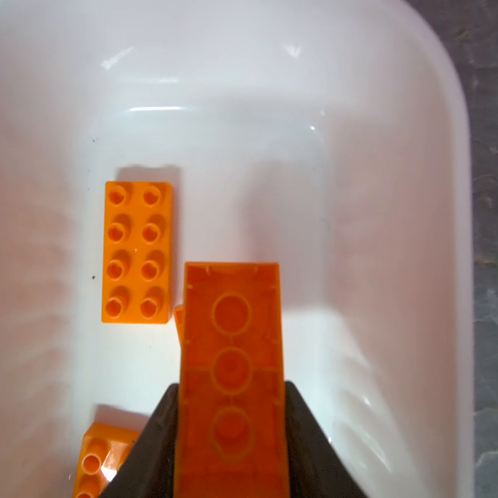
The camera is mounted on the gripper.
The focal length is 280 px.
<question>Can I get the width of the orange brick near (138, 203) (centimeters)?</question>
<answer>roughly 3 cm</answer>
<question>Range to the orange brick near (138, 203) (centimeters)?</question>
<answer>roughly 13 cm</answer>
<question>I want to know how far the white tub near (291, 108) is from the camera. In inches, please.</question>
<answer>roughly 5 in</answer>
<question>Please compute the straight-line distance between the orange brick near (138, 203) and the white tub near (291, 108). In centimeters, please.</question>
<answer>roughly 9 cm</answer>
